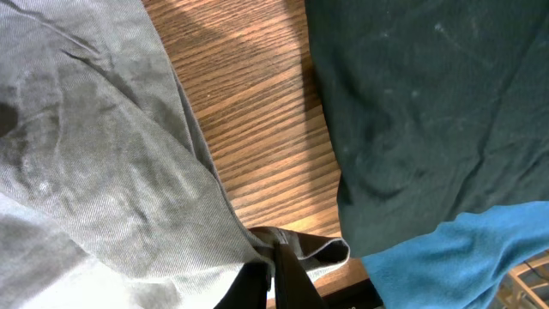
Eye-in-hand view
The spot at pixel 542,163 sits 20.1 cm from the camera.
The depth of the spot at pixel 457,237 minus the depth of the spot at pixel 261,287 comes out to 17.3 cm.
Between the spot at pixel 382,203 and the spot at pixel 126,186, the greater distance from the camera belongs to the spot at pixel 382,203.
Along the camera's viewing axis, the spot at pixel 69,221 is 15.0 cm out.
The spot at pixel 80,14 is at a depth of 10.5 cm.
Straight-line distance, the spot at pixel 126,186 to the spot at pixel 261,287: 11.2 cm.
